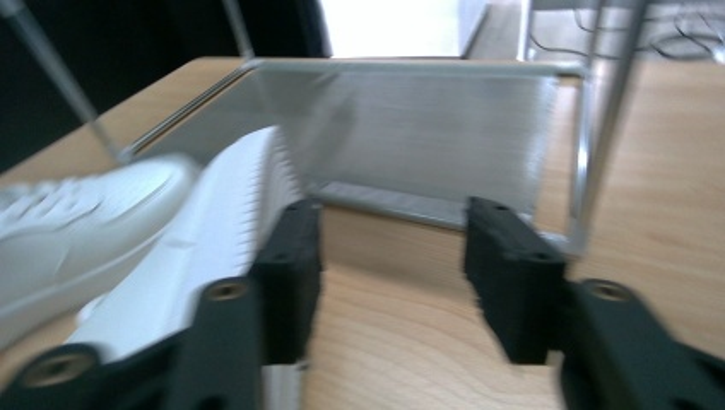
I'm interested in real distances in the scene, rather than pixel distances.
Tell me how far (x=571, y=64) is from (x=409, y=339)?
0.368 metres

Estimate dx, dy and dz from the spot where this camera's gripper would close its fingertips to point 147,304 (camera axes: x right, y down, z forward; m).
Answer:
(-0.094, 0.031, 0.034)

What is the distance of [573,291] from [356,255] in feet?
0.690

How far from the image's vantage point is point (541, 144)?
1.079 feet

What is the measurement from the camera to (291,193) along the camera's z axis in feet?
0.739

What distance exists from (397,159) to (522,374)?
20.9cm

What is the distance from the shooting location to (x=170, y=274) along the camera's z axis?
0.533 ft

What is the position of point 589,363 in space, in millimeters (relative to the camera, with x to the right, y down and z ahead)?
(38, 26, 61)

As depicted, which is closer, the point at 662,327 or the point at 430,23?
the point at 662,327

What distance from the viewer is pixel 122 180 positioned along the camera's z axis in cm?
28.9

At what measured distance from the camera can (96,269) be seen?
0.271 m

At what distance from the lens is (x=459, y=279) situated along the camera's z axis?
245mm

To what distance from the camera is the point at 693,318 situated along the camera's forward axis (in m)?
0.202

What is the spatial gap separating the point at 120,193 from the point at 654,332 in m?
0.319

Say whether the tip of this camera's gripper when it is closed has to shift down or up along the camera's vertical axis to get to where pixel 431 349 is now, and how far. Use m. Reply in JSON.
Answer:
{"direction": "down", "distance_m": 0.075}

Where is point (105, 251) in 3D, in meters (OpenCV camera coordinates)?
(-0.187, 0.034, 0.270)

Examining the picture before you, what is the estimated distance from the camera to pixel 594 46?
0.389m

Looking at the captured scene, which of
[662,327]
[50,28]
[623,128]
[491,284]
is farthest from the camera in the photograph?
[50,28]

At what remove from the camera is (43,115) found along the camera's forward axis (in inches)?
42.66

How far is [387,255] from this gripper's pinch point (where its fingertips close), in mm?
160

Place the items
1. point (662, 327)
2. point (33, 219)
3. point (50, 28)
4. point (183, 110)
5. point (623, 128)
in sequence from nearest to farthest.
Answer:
1. point (662, 327)
2. point (33, 219)
3. point (623, 128)
4. point (183, 110)
5. point (50, 28)

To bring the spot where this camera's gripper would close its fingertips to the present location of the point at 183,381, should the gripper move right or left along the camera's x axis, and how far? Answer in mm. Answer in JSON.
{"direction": "left", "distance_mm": 33}

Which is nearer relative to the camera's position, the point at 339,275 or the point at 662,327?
the point at 662,327

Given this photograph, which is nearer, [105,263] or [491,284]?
[491,284]

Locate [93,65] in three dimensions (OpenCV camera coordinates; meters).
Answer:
(-0.886, -0.465, 1.218)

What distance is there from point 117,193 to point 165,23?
1.416m

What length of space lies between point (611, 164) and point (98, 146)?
1.894 feet
